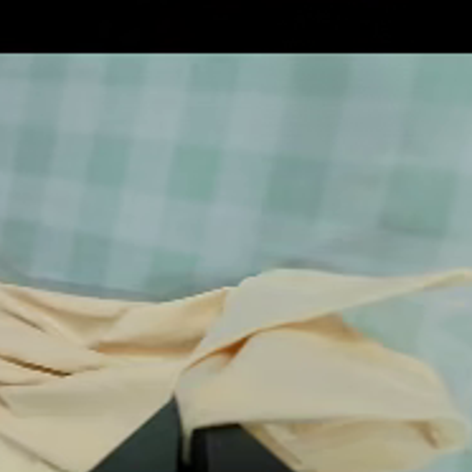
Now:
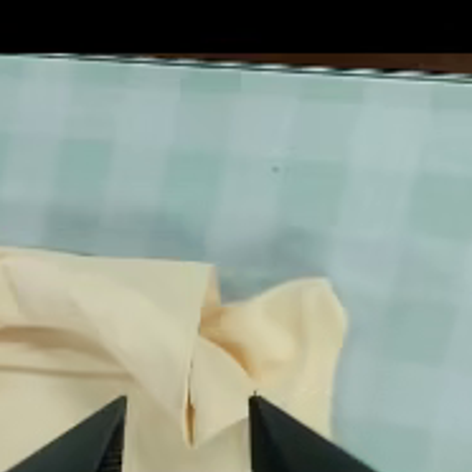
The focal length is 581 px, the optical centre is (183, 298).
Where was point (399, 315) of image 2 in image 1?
out of view
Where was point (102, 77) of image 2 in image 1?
out of view
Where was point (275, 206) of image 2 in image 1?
[405, 91]
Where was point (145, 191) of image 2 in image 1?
[272, 83]
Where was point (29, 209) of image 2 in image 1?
[164, 107]
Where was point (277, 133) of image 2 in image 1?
out of view
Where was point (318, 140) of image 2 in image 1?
out of view
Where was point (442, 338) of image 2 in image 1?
out of view
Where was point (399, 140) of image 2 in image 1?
out of view
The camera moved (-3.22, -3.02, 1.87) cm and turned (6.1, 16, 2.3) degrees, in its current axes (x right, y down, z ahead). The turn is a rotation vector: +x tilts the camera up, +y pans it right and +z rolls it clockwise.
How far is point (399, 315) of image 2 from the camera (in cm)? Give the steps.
Match in image 1: out of view, so can't triangulate
Depth by eye: about 34.6 cm
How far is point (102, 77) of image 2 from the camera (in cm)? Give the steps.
Match in image 1: out of view, so can't triangulate
Depth by eye: about 39.2 cm
